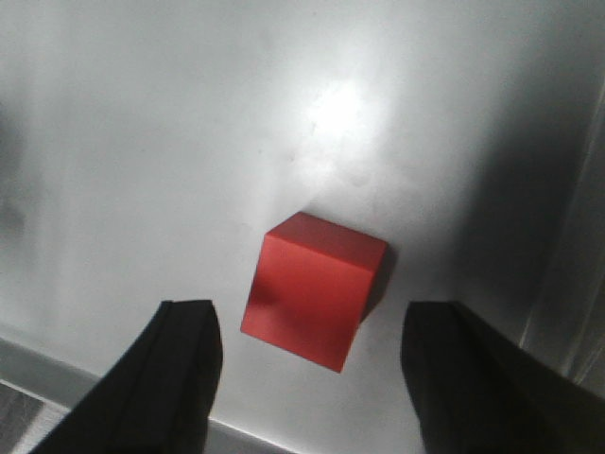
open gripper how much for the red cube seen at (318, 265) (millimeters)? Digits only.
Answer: 35
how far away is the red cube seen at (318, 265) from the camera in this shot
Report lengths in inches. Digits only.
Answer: 5.5
